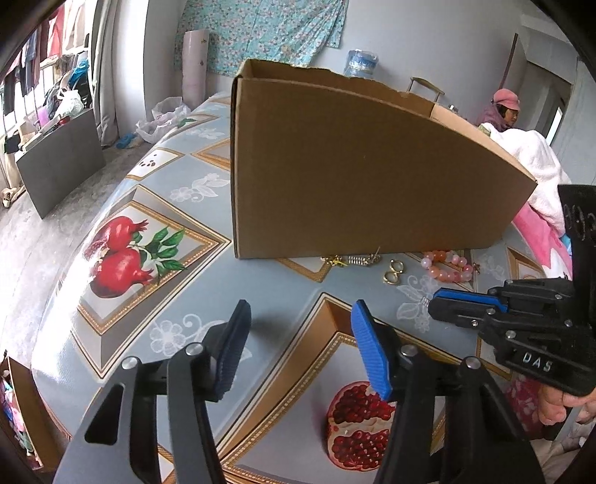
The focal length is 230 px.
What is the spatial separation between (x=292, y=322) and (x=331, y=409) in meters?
0.055

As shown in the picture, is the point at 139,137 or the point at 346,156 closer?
the point at 346,156

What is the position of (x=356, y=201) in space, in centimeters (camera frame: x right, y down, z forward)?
(3.2, -2.8, 12.3)

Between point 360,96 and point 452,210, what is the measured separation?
0.115 m

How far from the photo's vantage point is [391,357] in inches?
2.81

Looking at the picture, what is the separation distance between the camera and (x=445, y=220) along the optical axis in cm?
14.9

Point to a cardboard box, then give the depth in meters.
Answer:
(353, 171), 0.106 meters

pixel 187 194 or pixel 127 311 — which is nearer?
pixel 127 311

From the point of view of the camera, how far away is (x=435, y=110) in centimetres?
26.9

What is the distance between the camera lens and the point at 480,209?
0.473 ft

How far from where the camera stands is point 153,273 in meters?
0.132

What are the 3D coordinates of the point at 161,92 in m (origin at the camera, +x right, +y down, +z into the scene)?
(-1.031, -1.204, 1.189)

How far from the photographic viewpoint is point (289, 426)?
0.301ft

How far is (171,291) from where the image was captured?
127 mm

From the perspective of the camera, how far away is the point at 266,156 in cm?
9.4

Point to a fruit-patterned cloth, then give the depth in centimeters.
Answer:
[155, 209], 16.9 centimeters

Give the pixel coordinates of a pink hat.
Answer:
[506,97]

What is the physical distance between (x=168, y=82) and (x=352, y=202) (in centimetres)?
199.7

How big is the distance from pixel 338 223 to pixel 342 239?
17 millimetres

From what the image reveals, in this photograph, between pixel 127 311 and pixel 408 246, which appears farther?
pixel 408 246
